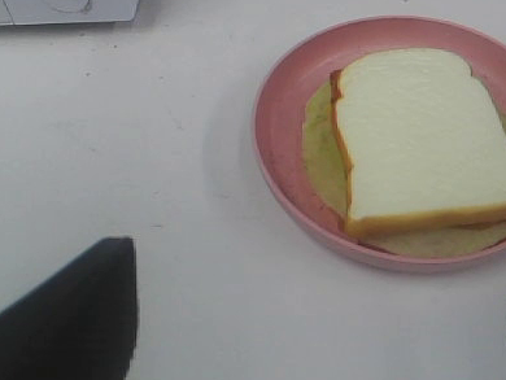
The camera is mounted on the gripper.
- sideways alignment to the round pink plate seen at <287, 108>: 2.1 cm left.
- tool tip to the sandwich seen at <431, 142>: 27.6 cm.
- forward end effector travel left to the round pink plate seen at <287, 108>: 32.3 cm.
